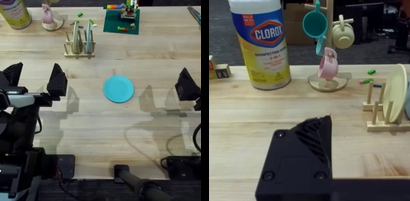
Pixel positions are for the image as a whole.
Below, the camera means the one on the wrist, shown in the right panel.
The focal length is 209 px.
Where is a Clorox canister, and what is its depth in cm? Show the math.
Pixel: (262, 42)
Edge pixels: (240, 46), (285, 40)
Span in pixels = sqrt((285 - 240)^2 + (46 - 40)^2) = 45 px
True span ≈ 10.3 cm
Depth = focal length * true span / span in pixels = 209 * 10.3 / 45 = 47.8 cm
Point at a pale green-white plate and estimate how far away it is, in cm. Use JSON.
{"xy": [395, 93], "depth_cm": 39.8}
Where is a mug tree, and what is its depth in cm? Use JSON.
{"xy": [330, 30], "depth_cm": 48.8}
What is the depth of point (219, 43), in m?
3.27
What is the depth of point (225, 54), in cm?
293.6
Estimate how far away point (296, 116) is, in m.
0.46
